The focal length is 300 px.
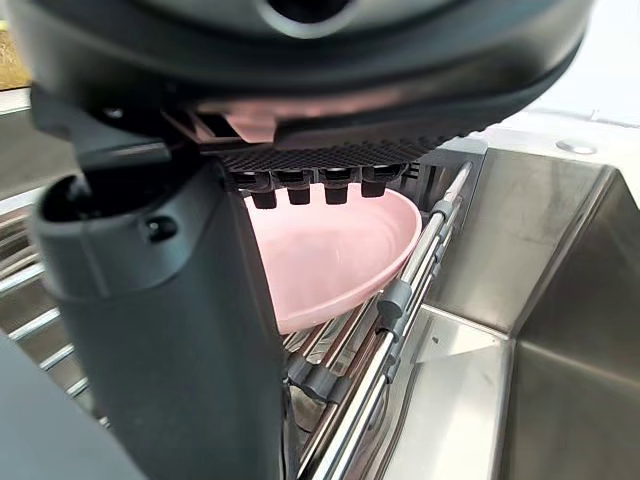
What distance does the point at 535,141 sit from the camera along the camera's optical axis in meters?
0.263

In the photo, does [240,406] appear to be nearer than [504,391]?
Yes

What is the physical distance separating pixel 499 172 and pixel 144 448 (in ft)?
0.945

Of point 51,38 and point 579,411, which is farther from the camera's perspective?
point 579,411

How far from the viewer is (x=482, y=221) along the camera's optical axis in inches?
11.13

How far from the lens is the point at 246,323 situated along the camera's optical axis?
0.061 meters

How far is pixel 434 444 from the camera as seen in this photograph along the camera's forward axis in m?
0.266

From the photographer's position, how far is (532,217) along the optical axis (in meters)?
0.259

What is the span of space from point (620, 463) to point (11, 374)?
22.8 centimetres

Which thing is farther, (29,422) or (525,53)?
(29,422)

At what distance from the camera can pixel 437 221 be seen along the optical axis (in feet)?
0.691

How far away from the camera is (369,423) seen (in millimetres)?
128

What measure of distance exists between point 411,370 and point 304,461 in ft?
0.795

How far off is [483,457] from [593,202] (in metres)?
0.224

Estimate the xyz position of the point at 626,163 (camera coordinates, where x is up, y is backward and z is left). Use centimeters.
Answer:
(6.2, -23.0, -23.2)

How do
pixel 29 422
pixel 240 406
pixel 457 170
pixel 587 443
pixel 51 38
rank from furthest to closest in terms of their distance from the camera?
pixel 457 170 > pixel 587 443 > pixel 29 422 > pixel 240 406 > pixel 51 38

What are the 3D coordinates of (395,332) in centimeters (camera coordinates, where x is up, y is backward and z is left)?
(-4.2, -14.4, -3.3)

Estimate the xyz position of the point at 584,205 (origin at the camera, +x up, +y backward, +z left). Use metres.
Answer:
(0.029, -0.233, -0.200)

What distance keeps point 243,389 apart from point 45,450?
6.6cm

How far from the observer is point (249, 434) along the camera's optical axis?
0.066 meters

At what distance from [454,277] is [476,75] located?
1.038 feet

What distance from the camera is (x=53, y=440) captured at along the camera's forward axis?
0.083 meters

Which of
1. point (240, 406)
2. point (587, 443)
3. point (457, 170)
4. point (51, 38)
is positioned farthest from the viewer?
point (457, 170)
